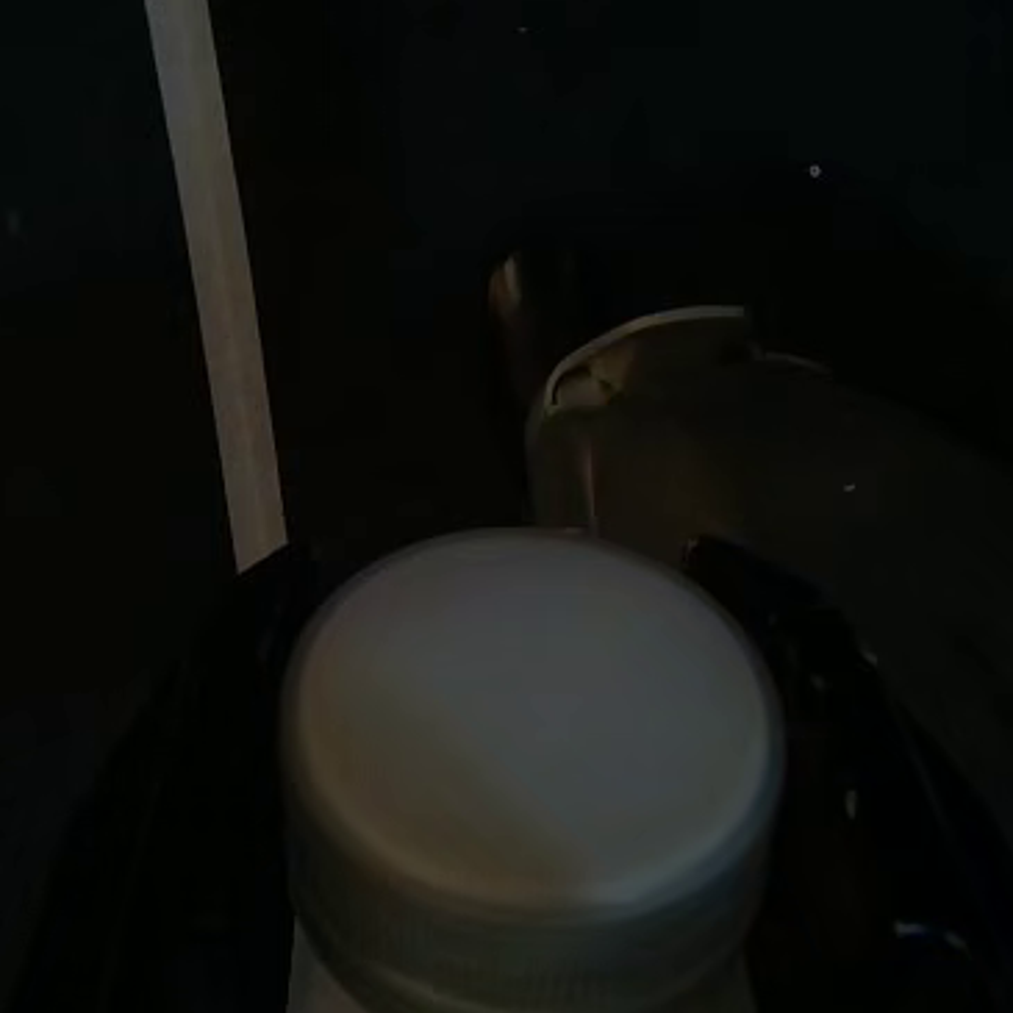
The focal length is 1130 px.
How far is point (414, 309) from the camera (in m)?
0.58
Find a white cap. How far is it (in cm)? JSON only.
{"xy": [534, 756], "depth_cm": 7.2}
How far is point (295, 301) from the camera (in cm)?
57.8
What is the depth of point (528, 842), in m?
0.07
